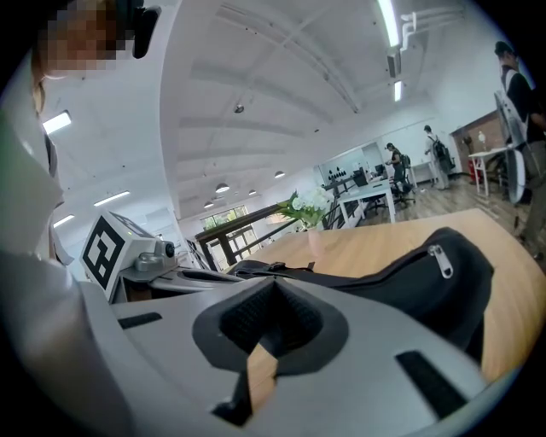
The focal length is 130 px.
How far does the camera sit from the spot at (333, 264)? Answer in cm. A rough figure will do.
42 centimetres

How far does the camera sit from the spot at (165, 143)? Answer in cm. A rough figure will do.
111 centimetres

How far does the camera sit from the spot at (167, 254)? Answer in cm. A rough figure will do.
13 centimetres

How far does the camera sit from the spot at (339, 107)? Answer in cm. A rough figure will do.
345 centimetres

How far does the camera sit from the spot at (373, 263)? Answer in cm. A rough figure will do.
32 centimetres

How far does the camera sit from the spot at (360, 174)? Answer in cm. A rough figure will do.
282 centimetres

